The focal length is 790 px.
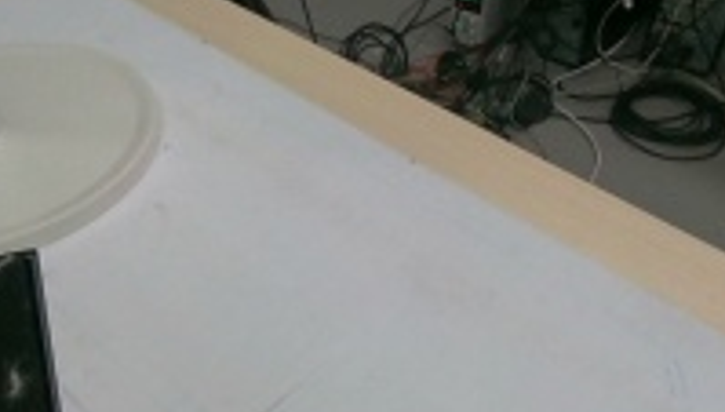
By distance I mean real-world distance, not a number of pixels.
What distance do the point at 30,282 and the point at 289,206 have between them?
353 millimetres

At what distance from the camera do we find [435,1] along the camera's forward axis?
1959mm

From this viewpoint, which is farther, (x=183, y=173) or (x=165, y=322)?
(x=183, y=173)

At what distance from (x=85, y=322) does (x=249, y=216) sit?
0.105 meters

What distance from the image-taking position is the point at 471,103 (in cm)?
159.1

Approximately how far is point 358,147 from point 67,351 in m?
0.207

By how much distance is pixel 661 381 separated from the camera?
0.356 metres

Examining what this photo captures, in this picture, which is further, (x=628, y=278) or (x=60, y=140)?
(x=60, y=140)

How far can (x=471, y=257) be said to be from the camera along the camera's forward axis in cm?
41.2

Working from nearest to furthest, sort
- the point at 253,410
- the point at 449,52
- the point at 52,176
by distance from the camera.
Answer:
the point at 253,410, the point at 52,176, the point at 449,52

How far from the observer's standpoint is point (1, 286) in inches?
3.24

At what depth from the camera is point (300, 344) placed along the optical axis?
36.9 cm

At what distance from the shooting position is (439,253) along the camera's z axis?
0.415 m

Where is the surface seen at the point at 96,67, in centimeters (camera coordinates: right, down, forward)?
(-17.7, -9.1, 52.5)

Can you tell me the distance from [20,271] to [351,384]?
0.913 ft

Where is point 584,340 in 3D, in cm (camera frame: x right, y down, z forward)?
(10.4, 6.4, 37.2)

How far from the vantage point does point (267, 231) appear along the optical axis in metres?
0.425

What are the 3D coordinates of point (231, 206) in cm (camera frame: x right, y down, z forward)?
(-7.4, 0.0, 44.1)

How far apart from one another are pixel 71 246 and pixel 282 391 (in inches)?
5.91

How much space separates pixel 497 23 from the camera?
1751 mm

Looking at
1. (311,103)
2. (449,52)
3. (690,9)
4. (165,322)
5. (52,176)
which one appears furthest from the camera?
(449,52)

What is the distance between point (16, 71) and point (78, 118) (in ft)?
0.251

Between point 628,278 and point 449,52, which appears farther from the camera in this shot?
point 449,52
